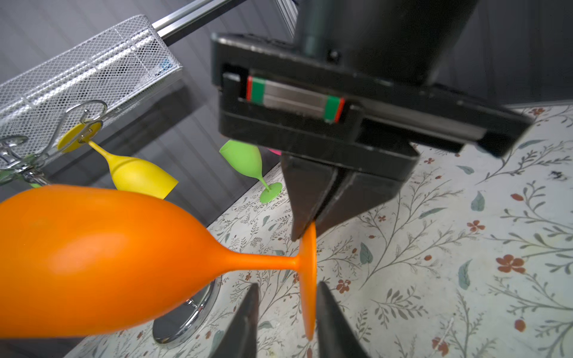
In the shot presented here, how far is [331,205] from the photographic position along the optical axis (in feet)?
0.294

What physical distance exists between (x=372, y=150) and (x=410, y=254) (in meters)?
0.234

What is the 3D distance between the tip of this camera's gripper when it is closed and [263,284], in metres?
0.268

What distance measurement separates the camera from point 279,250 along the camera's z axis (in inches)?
14.68

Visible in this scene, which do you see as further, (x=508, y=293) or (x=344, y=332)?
(x=508, y=293)

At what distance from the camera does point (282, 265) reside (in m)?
0.121

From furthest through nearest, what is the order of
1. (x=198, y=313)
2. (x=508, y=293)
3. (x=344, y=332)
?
1. (x=198, y=313)
2. (x=508, y=293)
3. (x=344, y=332)

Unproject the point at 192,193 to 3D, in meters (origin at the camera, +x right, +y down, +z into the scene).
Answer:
(-0.293, 0.041, 0.625)

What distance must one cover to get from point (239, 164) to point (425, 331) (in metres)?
0.410

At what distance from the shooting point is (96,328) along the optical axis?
0.086 m

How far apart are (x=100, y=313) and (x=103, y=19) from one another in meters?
0.652

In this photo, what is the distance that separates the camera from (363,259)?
0.885 feet

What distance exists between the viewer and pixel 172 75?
0.457 m

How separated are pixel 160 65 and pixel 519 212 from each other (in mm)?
628

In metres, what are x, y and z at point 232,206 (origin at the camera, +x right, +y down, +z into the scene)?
(-0.170, 0.079, 0.631)

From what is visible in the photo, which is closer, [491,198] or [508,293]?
[508,293]

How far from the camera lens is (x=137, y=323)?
95 millimetres

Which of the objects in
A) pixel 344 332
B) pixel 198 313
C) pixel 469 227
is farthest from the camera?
pixel 198 313

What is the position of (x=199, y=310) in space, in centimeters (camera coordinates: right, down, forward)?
(-15.0, 21.1, 34.7)

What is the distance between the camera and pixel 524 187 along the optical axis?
0.228 metres

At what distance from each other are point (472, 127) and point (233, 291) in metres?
0.392

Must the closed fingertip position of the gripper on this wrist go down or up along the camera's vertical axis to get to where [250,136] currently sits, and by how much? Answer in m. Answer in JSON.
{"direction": "up", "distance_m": 0.064}

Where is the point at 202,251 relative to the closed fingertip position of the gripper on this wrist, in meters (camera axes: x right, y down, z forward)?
(-0.043, -0.016, 0.011)

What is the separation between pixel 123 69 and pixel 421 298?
2.037 ft

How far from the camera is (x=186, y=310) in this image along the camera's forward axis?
0.359 m

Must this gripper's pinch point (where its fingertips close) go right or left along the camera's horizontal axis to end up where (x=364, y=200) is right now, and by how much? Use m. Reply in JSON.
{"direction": "right", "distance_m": 0.032}

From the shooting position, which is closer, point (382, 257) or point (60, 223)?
point (60, 223)
